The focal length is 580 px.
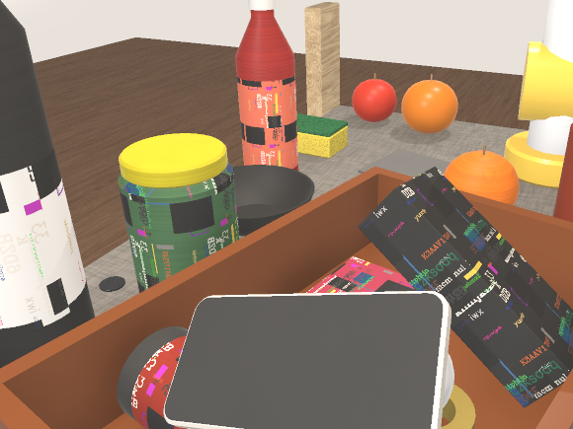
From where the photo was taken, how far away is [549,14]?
0.644 metres

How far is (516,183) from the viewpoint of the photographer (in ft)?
1.894

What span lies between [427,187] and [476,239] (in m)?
0.048

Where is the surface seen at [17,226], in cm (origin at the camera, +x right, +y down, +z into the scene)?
(-17.1, 0.8, 38.8)

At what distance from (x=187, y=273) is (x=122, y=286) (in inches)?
5.80

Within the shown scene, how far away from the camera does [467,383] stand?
400 millimetres

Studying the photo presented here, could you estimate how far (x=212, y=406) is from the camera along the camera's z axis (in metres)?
0.305

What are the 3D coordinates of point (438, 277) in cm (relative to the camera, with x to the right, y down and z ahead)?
(9.6, 4.0, 36.3)

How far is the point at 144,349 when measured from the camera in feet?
1.178

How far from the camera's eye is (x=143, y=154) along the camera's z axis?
45.3cm

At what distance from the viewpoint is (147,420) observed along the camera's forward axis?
1.127 feet

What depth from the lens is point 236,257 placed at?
0.435 m

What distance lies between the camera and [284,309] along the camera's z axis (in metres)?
0.314

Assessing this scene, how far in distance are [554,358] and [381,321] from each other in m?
0.132

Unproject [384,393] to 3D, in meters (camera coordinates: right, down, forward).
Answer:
(0.044, 0.080, 0.259)
